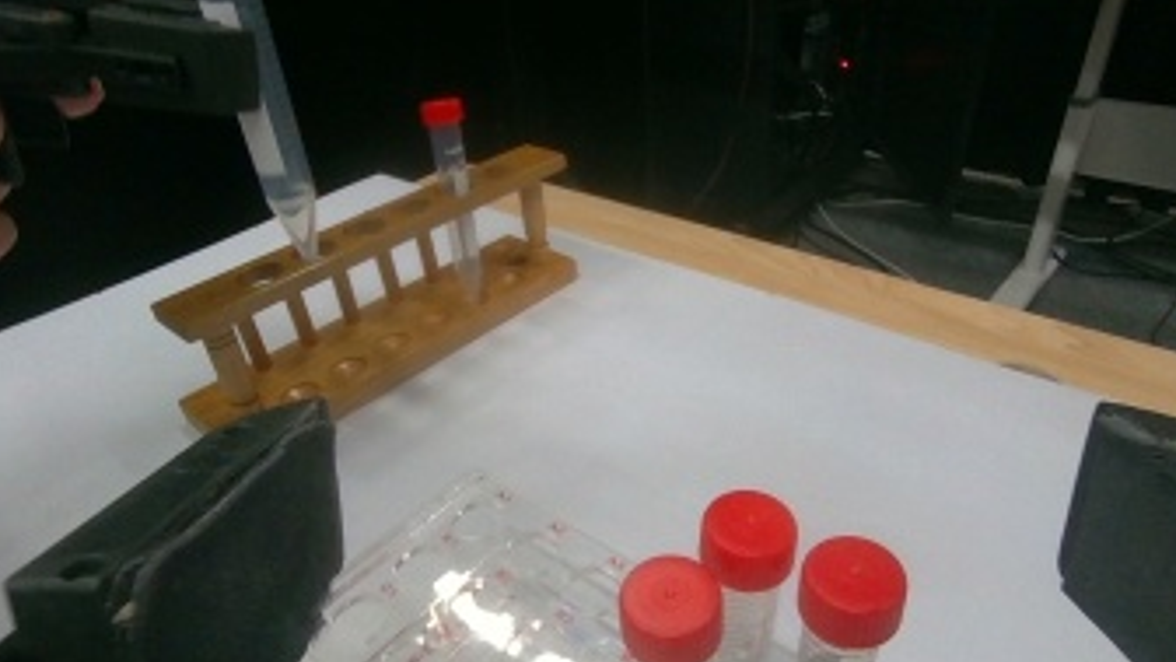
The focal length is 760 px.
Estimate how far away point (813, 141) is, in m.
1.86
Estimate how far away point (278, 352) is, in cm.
43.4
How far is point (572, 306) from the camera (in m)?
0.48
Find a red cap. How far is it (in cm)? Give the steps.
Location: (750, 527)
Edge pixels: (749, 492), (749, 590)
Apparent span = 590 - 492 = 98 px
Actual span ≈ 2.1 cm
Distance from the camera = focal length · actual span / apparent span = 760 · 2.1 / 98 = 16.3 cm
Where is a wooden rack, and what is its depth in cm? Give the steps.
Location: (348, 359)
Edge pixels: (348, 223), (412, 375)
Apparent span = √((412 - 348)² + (375 - 223)²) = 165 px
Actual span ≈ 8.8 cm
Distance from the camera = focal length · actual span / apparent span = 760 · 8.8 / 165 = 40.5 cm
